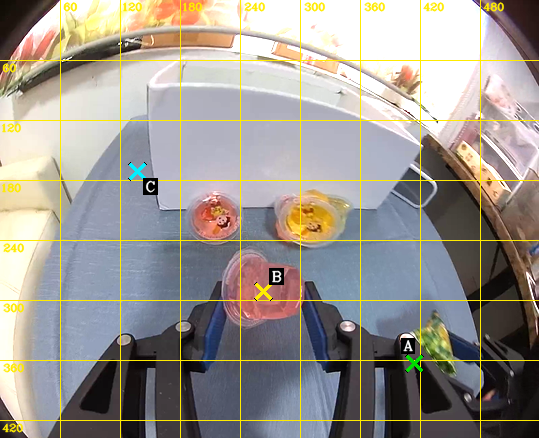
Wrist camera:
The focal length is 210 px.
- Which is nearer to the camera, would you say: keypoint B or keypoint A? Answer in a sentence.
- Keypoint A is closer to the camera.
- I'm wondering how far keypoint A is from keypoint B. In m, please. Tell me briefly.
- Roughly 0.078 m in a straight line.
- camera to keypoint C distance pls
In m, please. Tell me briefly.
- Maybe 0.206 m.
